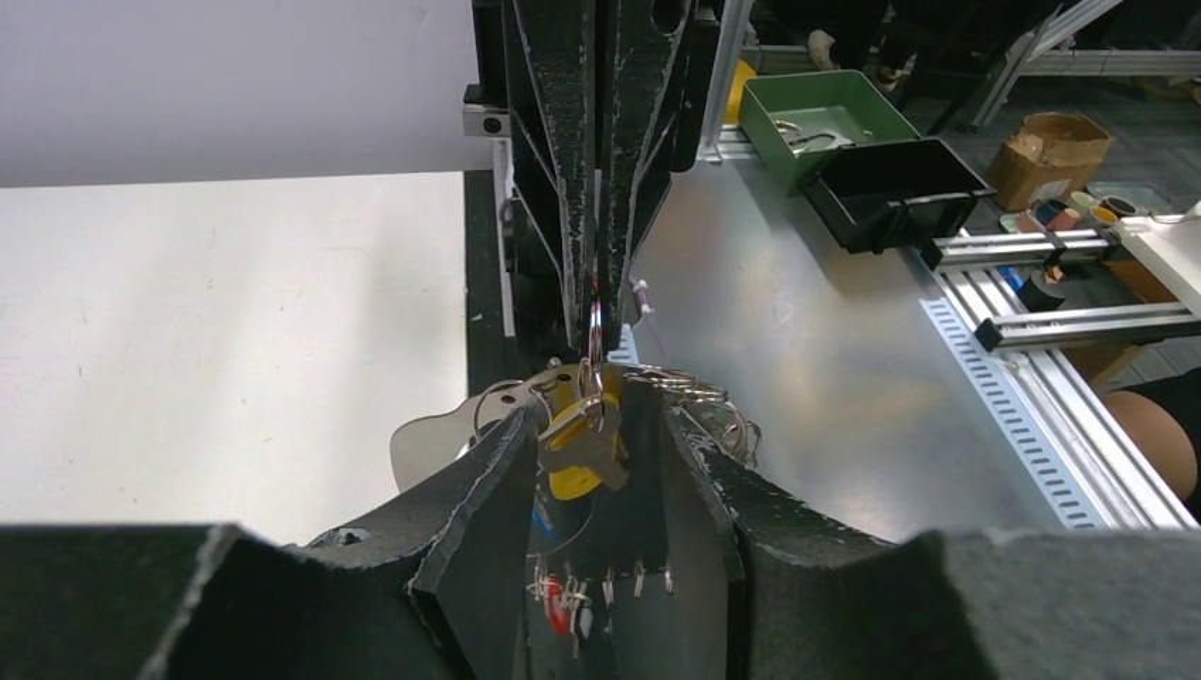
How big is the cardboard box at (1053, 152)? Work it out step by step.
True size: about 49.1 cm
Edges: (1004, 208), (1085, 117)
Apparent size = sqrt((1085 - 1004)^2 + (208 - 117)^2) = 122 px
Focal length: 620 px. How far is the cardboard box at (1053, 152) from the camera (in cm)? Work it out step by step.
Depth = focal length * true size / apparent size = 620 * 49.1 / 122 = 249.5 cm
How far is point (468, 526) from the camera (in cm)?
8.1
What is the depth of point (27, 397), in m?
0.529
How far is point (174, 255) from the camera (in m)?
0.653
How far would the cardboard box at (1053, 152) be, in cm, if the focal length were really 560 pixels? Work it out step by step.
Depth = focal length * true size / apparent size = 560 * 49.1 / 122 = 225.4 cm
